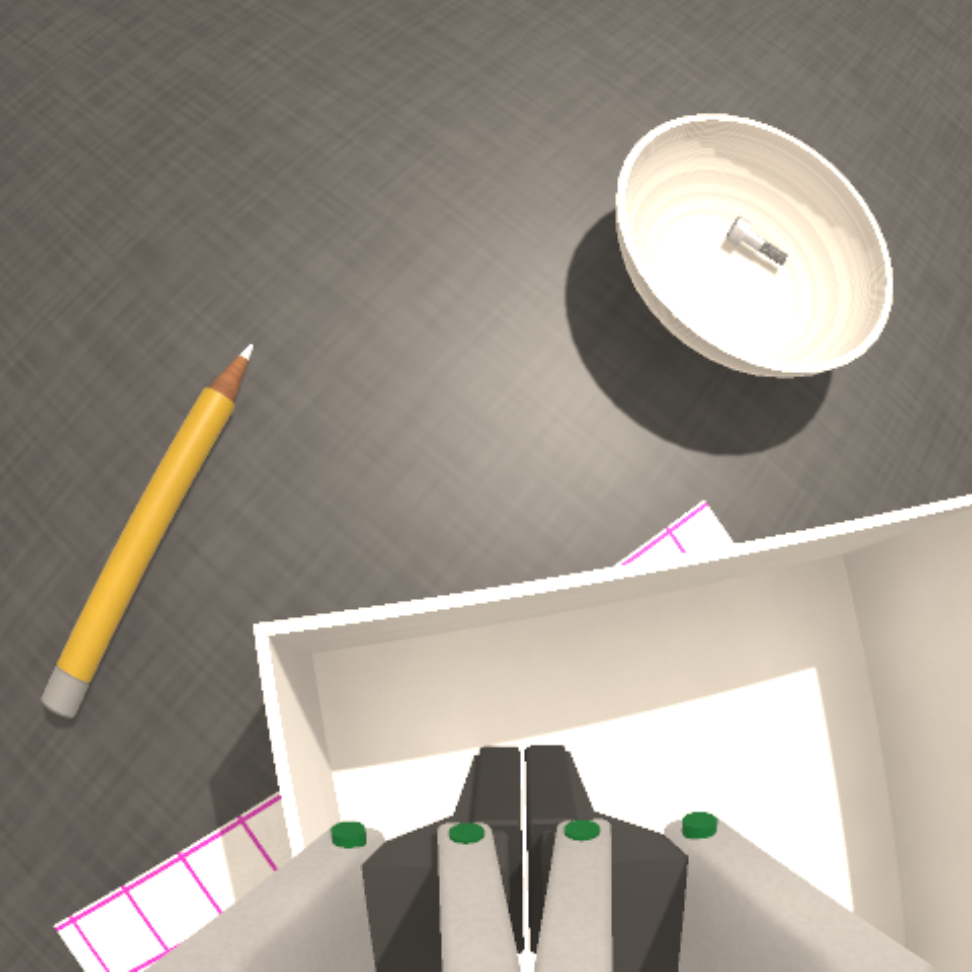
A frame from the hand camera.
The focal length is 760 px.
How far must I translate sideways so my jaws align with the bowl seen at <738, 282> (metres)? For the bowl seen at <738, 282>: 0.087 metres right.
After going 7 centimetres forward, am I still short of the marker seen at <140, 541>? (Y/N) Y
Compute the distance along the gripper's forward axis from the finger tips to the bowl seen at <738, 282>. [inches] Looks like 6.8 inches.
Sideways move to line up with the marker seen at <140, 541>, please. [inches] Estimate: 4.6 inches left.
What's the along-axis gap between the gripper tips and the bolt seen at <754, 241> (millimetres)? Roughly 173 millimetres.
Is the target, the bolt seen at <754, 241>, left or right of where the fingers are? Pretty sure it's right.
